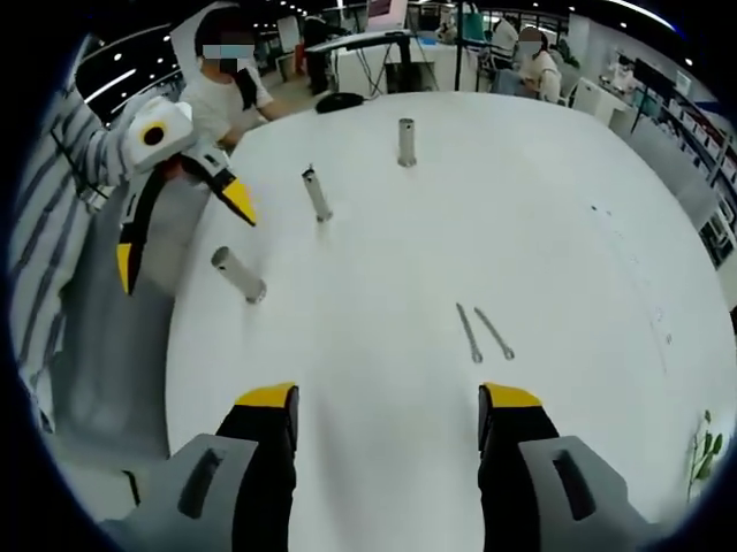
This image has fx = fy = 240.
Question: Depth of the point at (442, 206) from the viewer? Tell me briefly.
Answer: It's about 25 centimetres away.

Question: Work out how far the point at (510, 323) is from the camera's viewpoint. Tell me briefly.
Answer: Roughly 18 centimetres.

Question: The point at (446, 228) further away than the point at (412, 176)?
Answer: No

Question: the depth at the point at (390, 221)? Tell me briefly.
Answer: Around 25 centimetres.

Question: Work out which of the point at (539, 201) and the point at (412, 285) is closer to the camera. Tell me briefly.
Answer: The nearer one is the point at (412, 285).

